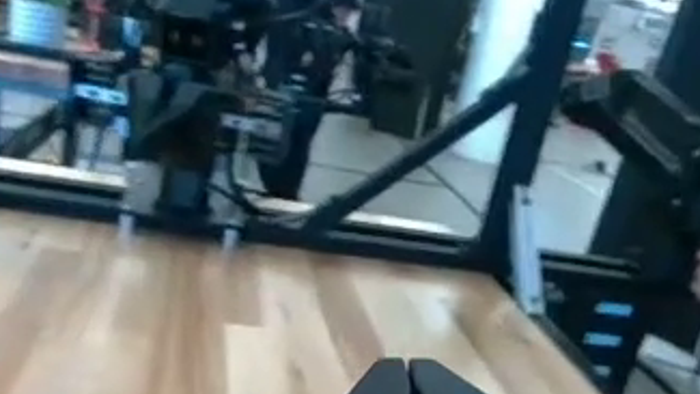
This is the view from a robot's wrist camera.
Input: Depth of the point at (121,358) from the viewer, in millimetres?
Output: Maybe 483 mm.
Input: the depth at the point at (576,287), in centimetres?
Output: Depth: 85.4 cm.
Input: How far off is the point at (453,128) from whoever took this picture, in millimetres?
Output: That's 781 mm.
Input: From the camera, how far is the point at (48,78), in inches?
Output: Close to 65.2 in.
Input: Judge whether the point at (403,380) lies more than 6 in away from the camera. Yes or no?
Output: no
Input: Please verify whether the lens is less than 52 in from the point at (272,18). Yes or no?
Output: yes
